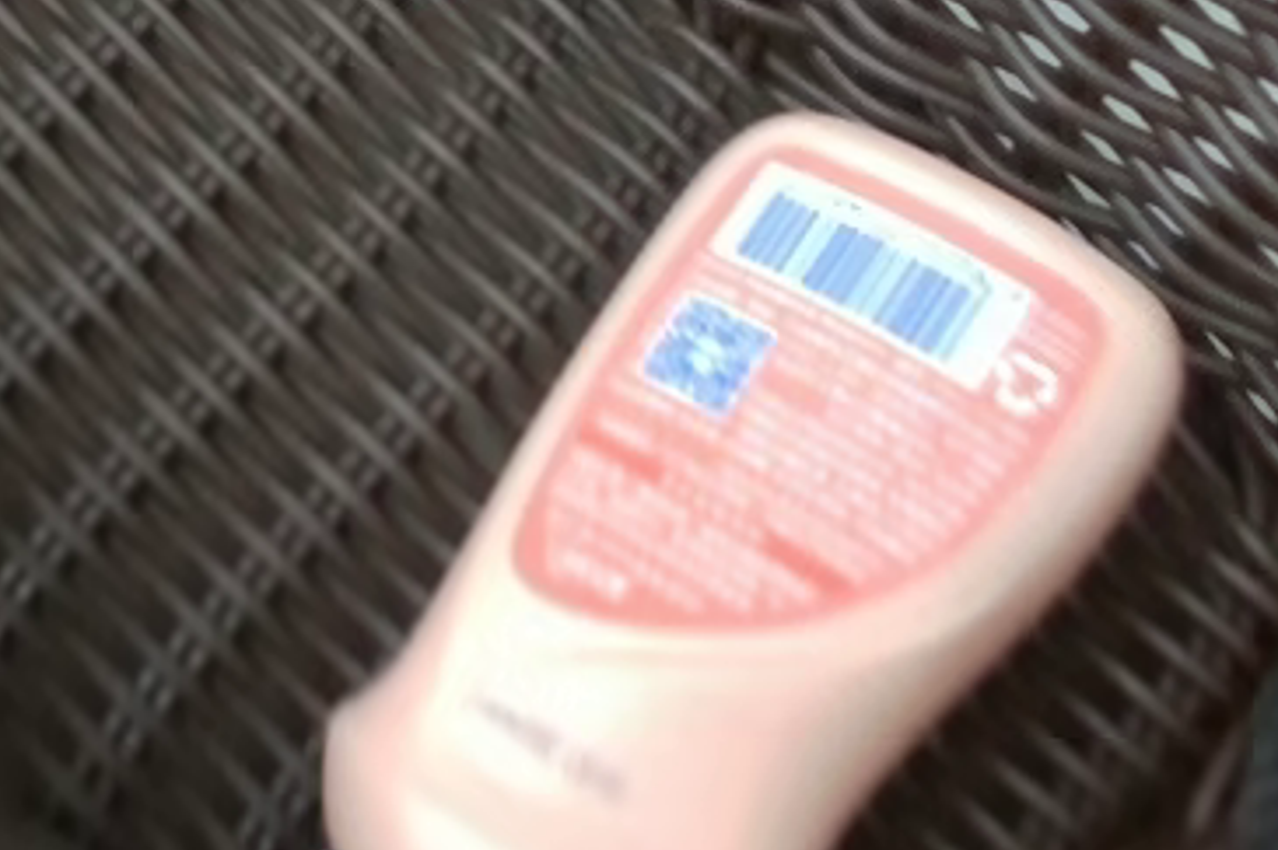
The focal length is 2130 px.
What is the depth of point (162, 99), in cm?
25.4
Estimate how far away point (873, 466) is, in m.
0.22
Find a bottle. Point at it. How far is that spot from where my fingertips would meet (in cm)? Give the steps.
Where the fingertips would meet: pixel (410, 772), depth ≈ 12.0 cm
Bottle: pixel (866, 400), depth ≈ 22.1 cm
Ahead = object depth − fingertip depth = 22.1 − 12.0 = 10.1 cm
Right of the fingertips ≈ 4.9 cm
Down from the fingertips ≈ -1.3 cm
Total distance = √(ahead² + right² + down²) = √(10.1² + 4.9² + (-1.3)²) = 11.3 cm
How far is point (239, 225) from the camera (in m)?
0.25
